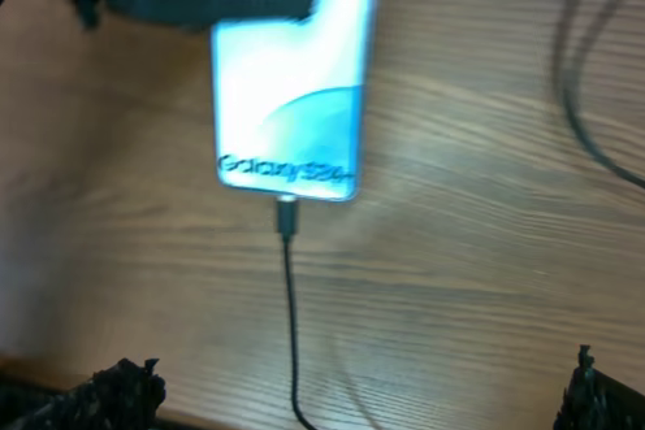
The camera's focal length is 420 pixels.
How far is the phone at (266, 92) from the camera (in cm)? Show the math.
Actual size ≈ 7.3 cm
Endpoints: (213, 87), (362, 101)
Size in the image = √((362 − 213)² + (101 − 87)²) = 150 px
Depth = focal length × actual size ÷ size in the image = 420 × 7.3 ÷ 150 = 20.4 cm
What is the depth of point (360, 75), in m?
0.197
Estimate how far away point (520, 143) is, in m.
0.361
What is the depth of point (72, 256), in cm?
40.1
